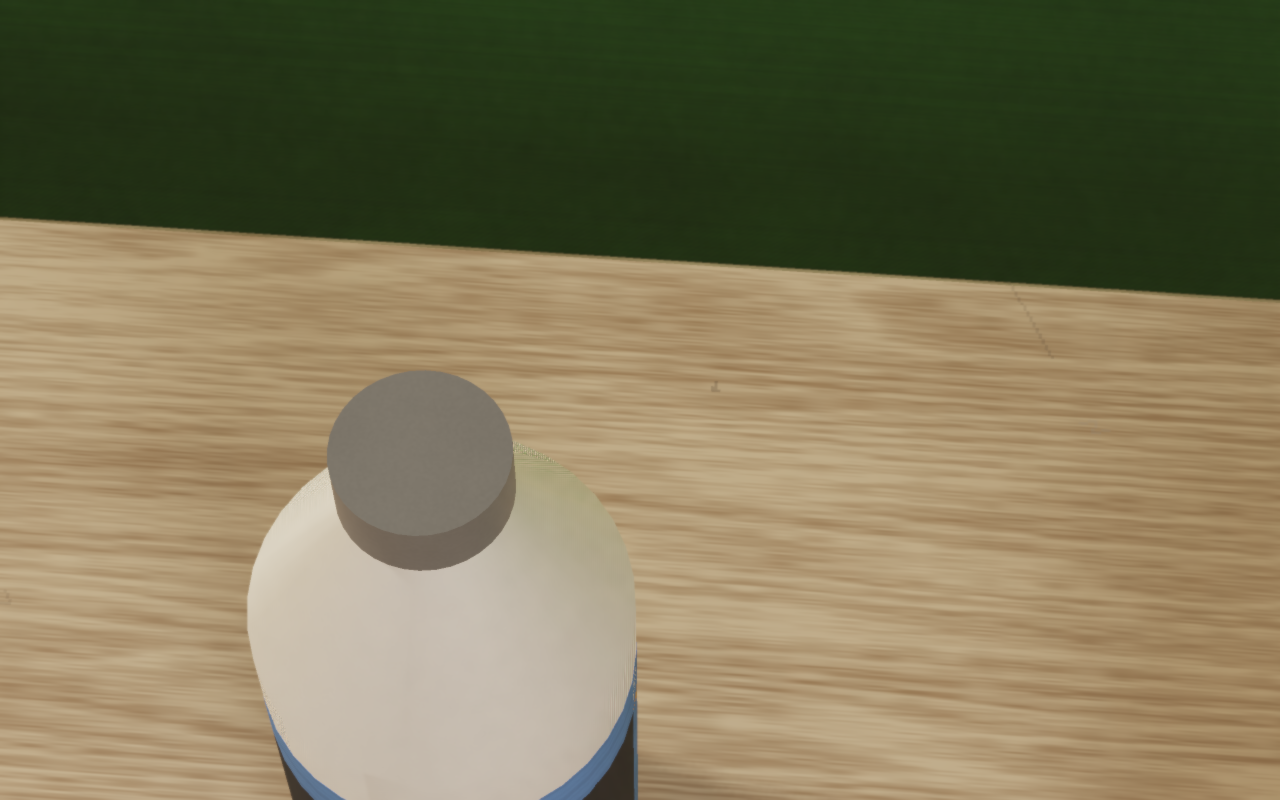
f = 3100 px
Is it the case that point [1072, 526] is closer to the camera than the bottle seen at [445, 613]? no
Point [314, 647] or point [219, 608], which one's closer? point [314, 647]
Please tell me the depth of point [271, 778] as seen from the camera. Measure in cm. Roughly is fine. 68
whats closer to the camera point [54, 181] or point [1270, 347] point [1270, 347]
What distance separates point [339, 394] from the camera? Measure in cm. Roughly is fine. 72
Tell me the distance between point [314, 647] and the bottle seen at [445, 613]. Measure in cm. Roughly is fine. 3
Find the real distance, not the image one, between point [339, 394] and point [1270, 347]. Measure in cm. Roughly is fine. 22
